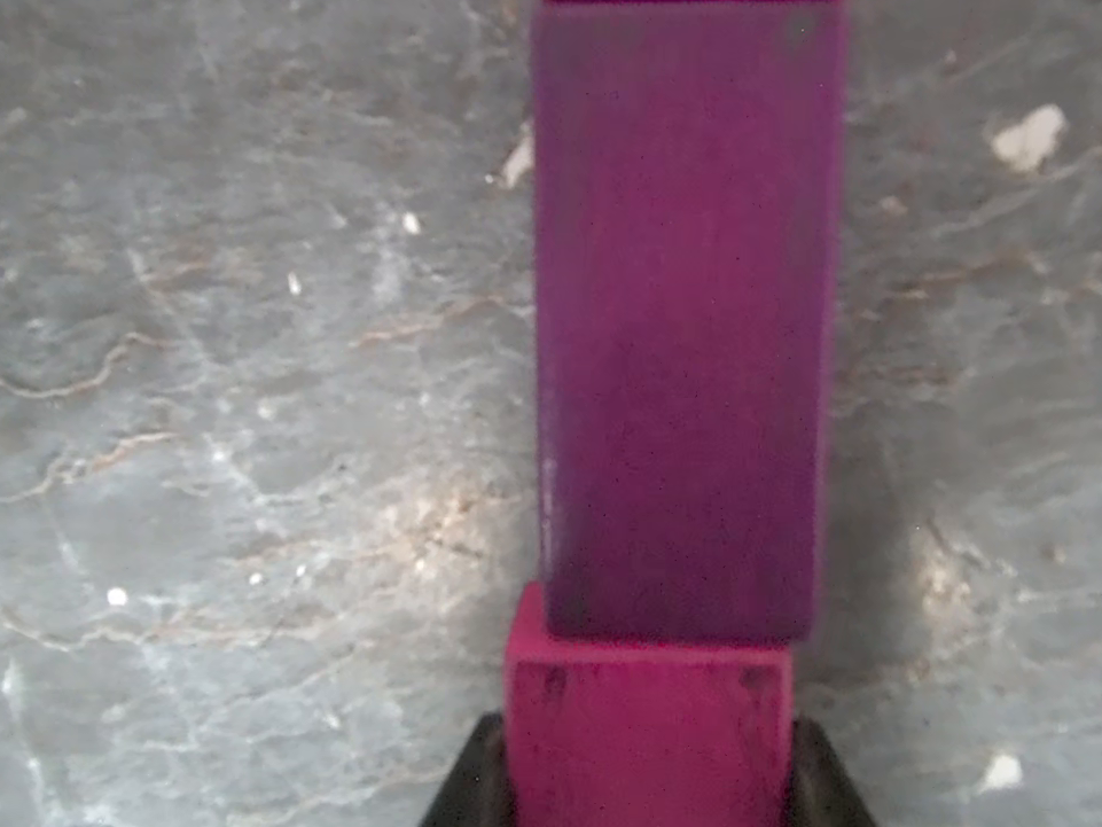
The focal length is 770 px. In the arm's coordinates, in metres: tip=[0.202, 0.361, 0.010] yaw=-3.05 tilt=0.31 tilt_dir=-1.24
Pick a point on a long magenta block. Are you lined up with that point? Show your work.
Long magenta block: at (645, 733)
Going straight down, the gripper lands at: (666, 752)
Gap right in the picture ≈ -0.002 m
Gap up in the picture ≈ 0.011 m
Picture right, in the arm's axes = (cos(yaw), sin(yaw)) = (cos(-3.05), sin(-3.05)) = (-0.996, -0.091)
Picture up, in the arm's axes = (-sin(yaw), cos(yaw)) = (0.091, -0.996)
Move = gap right × picture right + gap up × picture up = -0.002 × (-0.996, -0.091) + 0.011 × (0.091, -0.996) = (0.003, -0.011) m
Goal = tip + move = (0.202, 0.361) + (0.003, -0.011) = (0.205, 0.350) m
Length of the move = √(0.003² + (-0.011)²) = 0.011 m
Lined up (within 0.02 m)? 0.011 < 0.02, so yes
